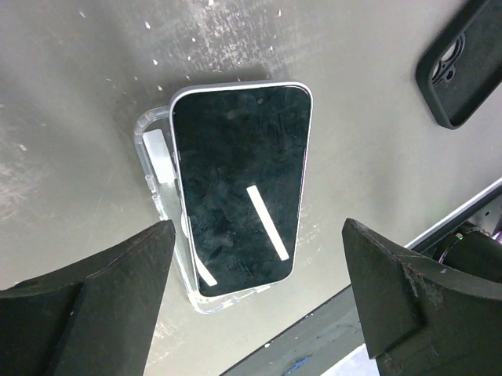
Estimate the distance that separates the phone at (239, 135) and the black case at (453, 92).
Roughly 0.185 meters.
